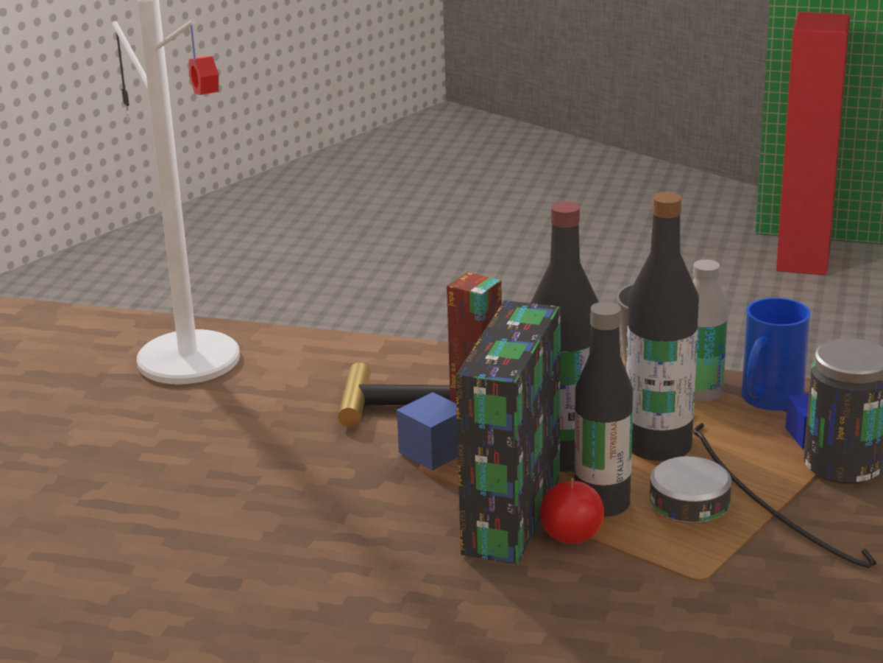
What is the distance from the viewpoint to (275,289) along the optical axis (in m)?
4.370

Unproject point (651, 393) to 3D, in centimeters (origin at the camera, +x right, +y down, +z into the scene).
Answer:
(23.0, 6.7, 178.7)

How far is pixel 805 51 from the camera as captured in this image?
4.088 metres

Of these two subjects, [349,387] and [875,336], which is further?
[875,336]

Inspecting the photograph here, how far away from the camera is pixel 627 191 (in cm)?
490.6

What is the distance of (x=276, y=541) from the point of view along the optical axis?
1711mm

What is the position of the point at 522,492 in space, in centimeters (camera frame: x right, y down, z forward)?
(8.1, 16.1, 163.5)

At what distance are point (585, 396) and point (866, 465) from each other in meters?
0.329

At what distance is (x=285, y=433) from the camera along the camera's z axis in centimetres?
190.7

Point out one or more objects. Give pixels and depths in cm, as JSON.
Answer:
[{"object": "box", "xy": [508, 429], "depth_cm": 158.6}, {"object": "block", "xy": [428, 431], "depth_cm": 180.0}]

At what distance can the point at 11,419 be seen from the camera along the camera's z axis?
195.5 cm

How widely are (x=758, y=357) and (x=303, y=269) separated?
2696mm

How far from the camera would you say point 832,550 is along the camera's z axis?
1654mm

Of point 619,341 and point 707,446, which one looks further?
point 707,446

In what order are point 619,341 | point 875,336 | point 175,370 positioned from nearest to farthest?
point 619,341 < point 175,370 < point 875,336

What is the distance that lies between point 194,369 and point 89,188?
275.4 centimetres

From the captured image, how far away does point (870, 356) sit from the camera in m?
1.737

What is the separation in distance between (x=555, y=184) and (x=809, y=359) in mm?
1278
